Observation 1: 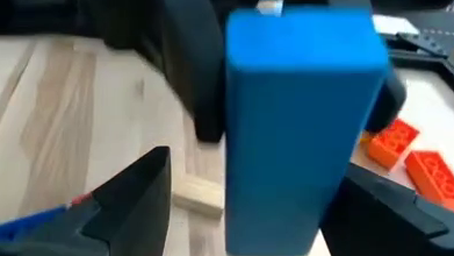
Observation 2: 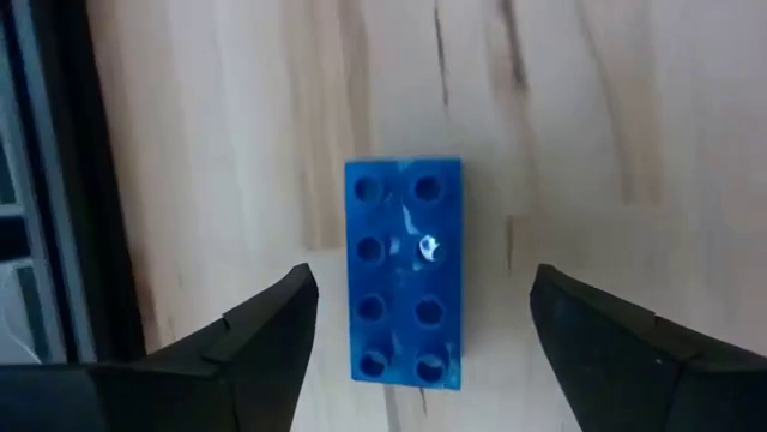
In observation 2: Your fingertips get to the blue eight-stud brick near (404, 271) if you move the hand 0.5 centimeters left, 0.4 centimeters up and 0.1 centimeters forward.
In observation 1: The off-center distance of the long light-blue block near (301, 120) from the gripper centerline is 0.6 centimeters right.
